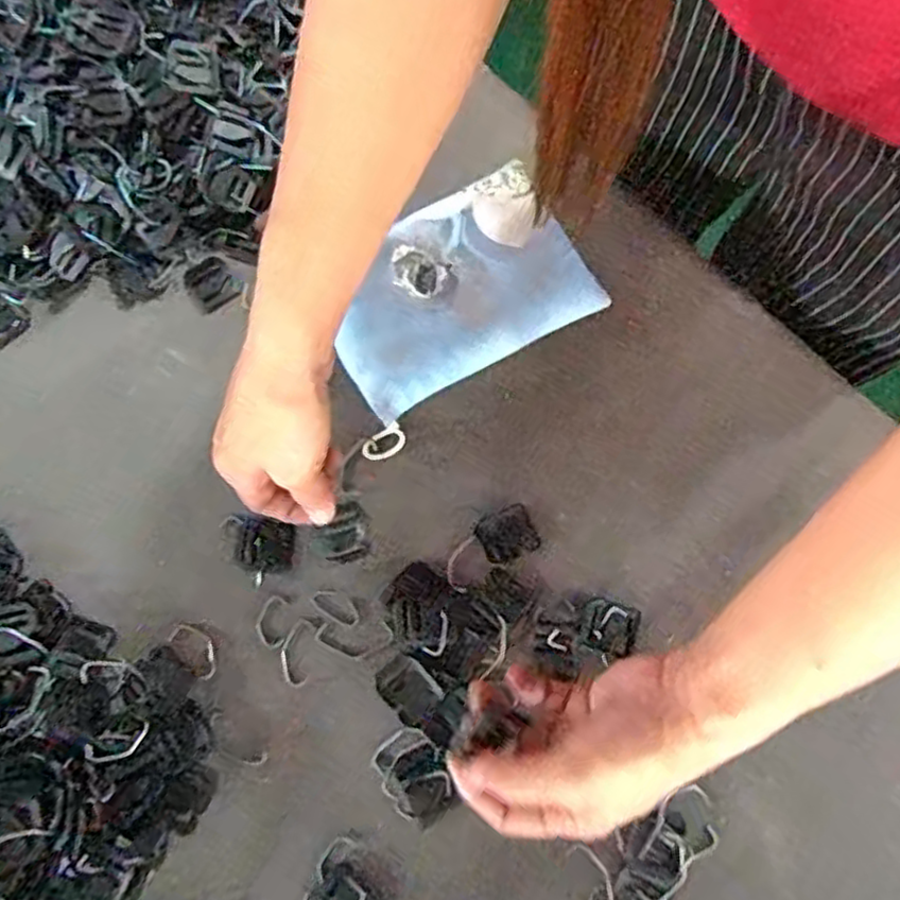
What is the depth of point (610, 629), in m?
0.43
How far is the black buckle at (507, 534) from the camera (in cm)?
44.8
